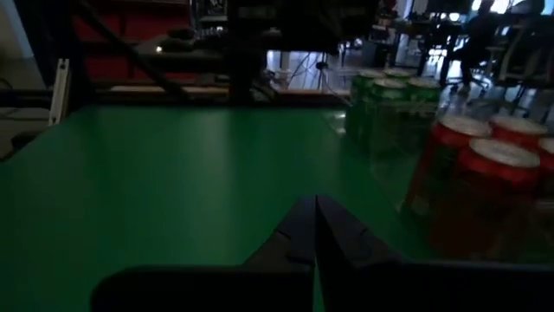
How far away from the viewer does the surface at (341, 185) sit in inches? Answer in JSON. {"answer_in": 16.5}
the surface at (150, 86) further from lens than the surface at (156, 40)
Answer in JSON. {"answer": false}
Of the surface at (427, 175) and the surface at (22, 56), which sits deeper in the scene? Answer in JSON. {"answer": "surface at (22, 56)"}
Can you tell how far the surface at (505, 211) is from the camera in inches? Answer in JSON. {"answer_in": 9.1}
